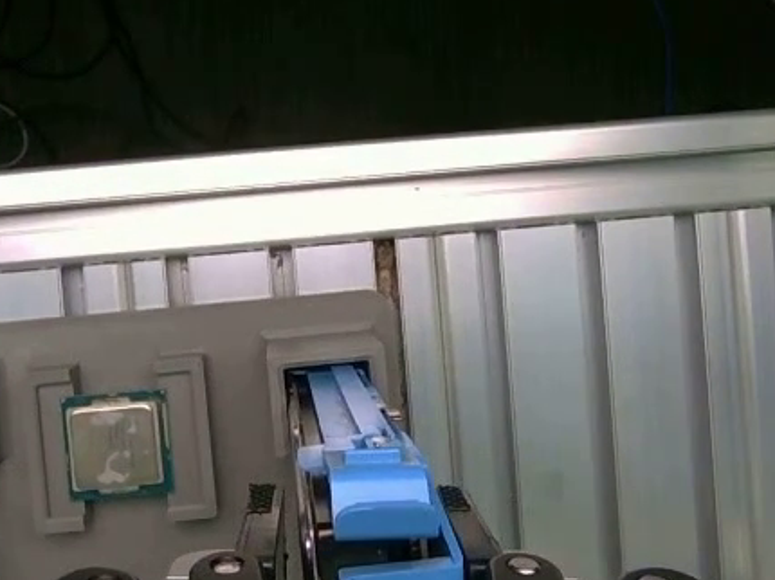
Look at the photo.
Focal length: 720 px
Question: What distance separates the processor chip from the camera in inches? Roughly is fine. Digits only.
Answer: 10

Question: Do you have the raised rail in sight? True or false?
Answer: True.

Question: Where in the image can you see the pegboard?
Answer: Pegboard not found.

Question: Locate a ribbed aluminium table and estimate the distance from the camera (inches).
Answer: (646, 341), 11 inches

